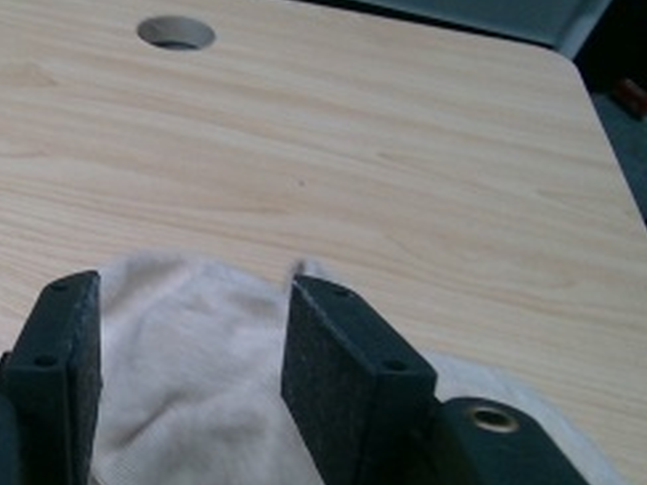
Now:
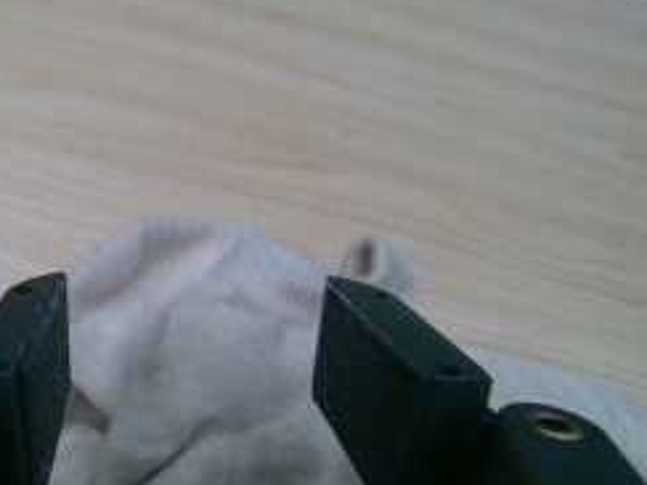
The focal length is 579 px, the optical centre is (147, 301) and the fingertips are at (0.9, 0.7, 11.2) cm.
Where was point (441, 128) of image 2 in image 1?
[384, 176]
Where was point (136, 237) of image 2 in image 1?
[122, 266]
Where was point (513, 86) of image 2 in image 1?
[447, 140]
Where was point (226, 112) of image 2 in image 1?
[201, 170]
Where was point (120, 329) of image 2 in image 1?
[111, 337]
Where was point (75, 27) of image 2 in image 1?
[76, 106]
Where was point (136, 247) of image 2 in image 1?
[122, 274]
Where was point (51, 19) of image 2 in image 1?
[56, 100]
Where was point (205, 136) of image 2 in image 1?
[183, 189]
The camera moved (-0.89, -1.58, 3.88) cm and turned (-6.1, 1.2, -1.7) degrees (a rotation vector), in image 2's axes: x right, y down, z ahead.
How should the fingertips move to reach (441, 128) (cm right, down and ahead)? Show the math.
Match in image 1: (384, 176)
Lens distortion: small
Corrected for the turn = (384, 176) rotated by (6.1, -1.2, 1.7) degrees = (381, 118)
Disparity in x = 381 − 441 = -60 px
Pixels from centre = 381 − 147 = 234 px
Depth = (focal length × move right − pixels from centre × move ahead) / disparity = (579 × (-0.89) − 234 × 3.88) / (-60) = (-515.31 − 907.92) / (-60) = -1423.23 / (-60) = 23.7 cm
Right of the camera ≈ 12.2 cm
Down from the camera ≈ -7.2 cm
From the fingertips = (right, down, depth) − fingertips = (12.2, -7.2, 23.7) − (0.9, 0.7, 11.2) = (11.3, -7.9, 12.5) cm
Would the fingertips close on that exact spot? no
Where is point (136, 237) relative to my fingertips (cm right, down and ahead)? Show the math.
Match in image 1: (122, 266)
Lens distortion: small
Corrected for the turn = (122, 266) rotated by (6.1, -1.2, 1.7) degrees = (111, 203)
Disparity in y = 203 − 237 = -34 px
Pixels from centre = 203 − 301 = -98 px
Depth = (focal length × move down − pixels from centre × move ahead) / disparity = (579 × (-1.58) − (-98) × 3.88) / (-34) = (-914.82 − (-380.24)) / (-34) = -534.58 / (-34) = 15.7 cm
Right of the camera = (x − centre x) × depth / focal length = (136 − 147) × 15.7 / 579 = -0.3 cm
Down from the camera = (y − centre y) × depth / focal length = (237 − 301) × 15.7 / 579 = -1.7 cm
From the fingertips = (right, down, depth) − fingertips = (-0.3, -1.7, 15.7) − (0.9, 0.7, 11.2) = (-1.2, -2.4, 4.5) cm
Would the fingertips close on that exact spot? no
